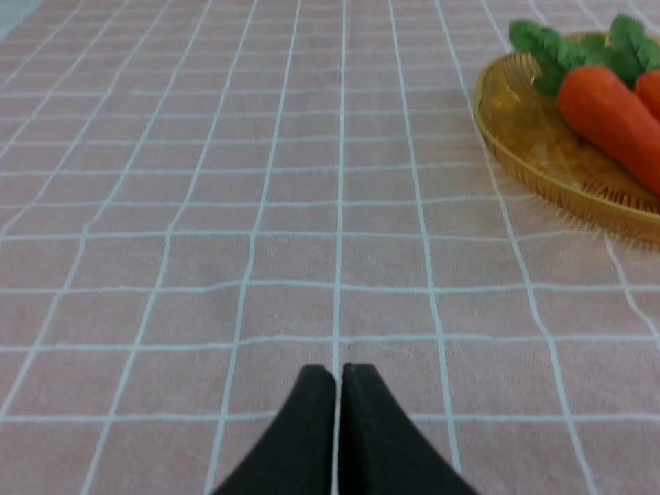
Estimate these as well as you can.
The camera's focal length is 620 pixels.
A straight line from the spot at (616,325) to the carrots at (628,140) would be 13.7 cm long.
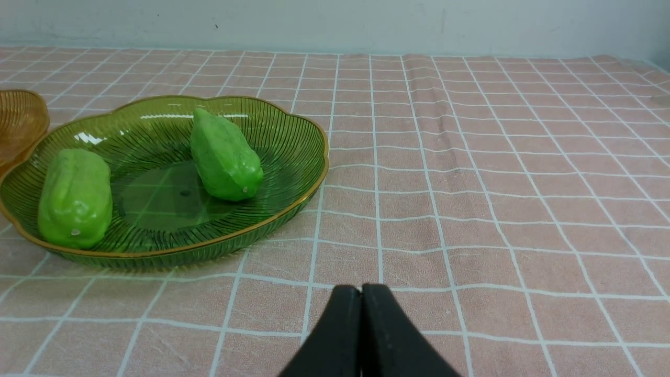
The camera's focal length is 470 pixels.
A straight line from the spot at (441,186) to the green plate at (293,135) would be 14.7 cm long.
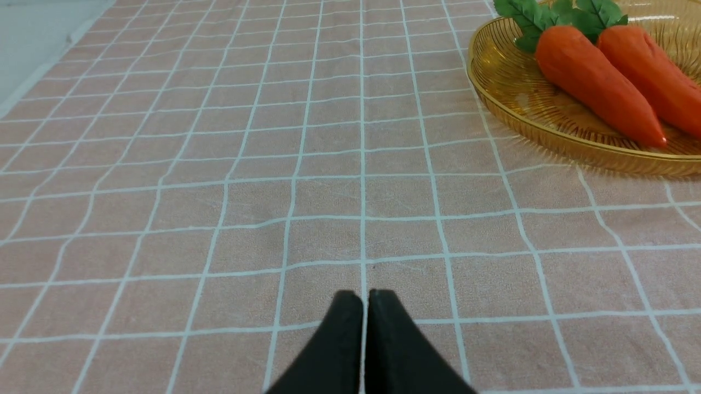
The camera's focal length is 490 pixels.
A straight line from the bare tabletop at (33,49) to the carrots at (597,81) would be 56.6 cm long.
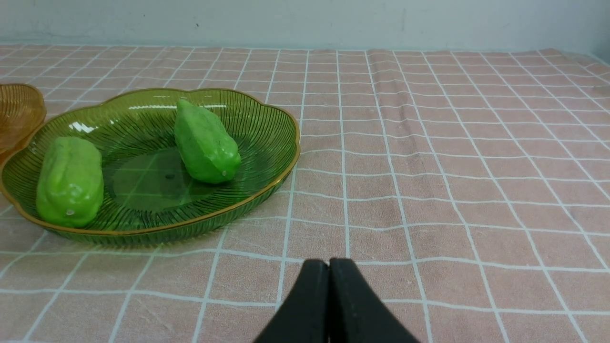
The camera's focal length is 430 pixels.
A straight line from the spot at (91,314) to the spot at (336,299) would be 25.4 cm long.
